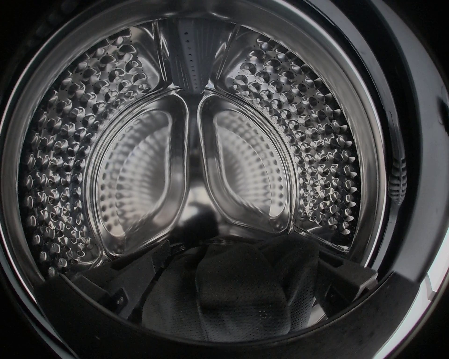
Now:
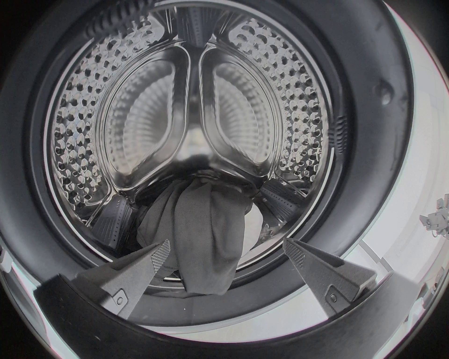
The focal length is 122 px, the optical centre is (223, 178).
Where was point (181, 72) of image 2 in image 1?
[178, 123]
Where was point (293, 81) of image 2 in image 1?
[303, 121]
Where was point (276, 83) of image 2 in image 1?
[282, 126]
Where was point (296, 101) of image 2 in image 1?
[308, 141]
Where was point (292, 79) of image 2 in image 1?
[301, 118]
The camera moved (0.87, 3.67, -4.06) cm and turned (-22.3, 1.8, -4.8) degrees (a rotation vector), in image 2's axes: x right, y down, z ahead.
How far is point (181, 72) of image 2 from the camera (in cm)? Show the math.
In image 1: (178, 123)
Lens distortion: too large to triangulate
Depth by eye: about 18.6 cm
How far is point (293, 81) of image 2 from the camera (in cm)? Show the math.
In image 1: (303, 121)
Lens distortion: too large to triangulate
Depth by eye: about 17.3 cm
